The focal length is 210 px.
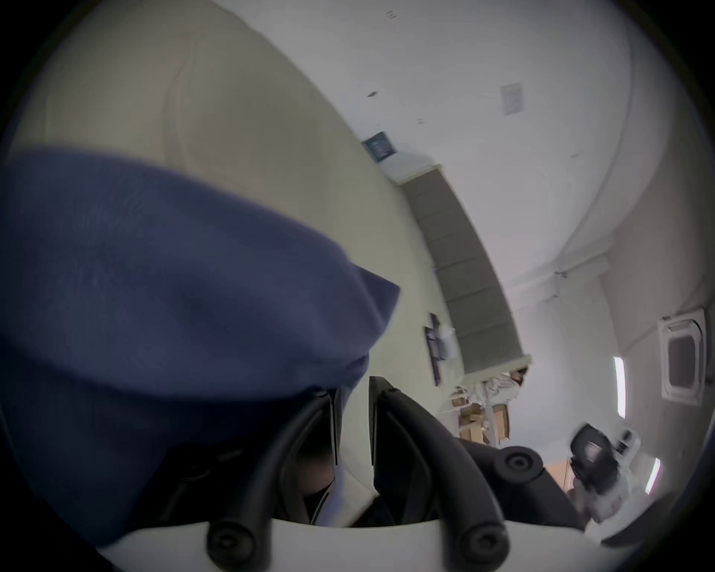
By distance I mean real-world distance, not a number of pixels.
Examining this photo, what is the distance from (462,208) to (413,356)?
919 millimetres

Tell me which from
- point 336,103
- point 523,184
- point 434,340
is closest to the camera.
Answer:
point 434,340

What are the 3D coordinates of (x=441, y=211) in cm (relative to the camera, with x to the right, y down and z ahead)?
(44.4, -40.0, 101.9)

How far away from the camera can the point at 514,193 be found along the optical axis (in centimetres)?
143.9

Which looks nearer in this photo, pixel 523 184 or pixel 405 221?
pixel 405 221

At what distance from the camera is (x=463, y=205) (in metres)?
1.551

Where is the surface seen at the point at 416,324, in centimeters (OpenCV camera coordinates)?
(13.5, 8.5, 46.6)

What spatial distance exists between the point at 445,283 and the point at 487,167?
1053 mm

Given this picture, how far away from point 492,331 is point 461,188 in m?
1.154

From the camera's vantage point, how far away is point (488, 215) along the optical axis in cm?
170.6

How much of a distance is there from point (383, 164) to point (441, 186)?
14.72 inches

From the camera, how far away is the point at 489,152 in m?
1.075

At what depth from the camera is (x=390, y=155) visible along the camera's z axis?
109.0 cm

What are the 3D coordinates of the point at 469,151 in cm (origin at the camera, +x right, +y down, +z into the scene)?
(73.3, -88.7, 107.8)

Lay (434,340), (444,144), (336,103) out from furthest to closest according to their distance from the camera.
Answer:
1. (444,144)
2. (336,103)
3. (434,340)

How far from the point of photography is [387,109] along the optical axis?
809 mm

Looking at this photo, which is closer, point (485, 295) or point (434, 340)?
point (434, 340)

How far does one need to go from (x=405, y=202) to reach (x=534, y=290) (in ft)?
12.402

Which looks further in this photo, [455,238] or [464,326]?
[455,238]

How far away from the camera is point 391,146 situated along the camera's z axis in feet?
3.376

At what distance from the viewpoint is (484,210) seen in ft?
5.361

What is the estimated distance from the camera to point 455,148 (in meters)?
1.053

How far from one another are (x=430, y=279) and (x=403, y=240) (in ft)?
0.863
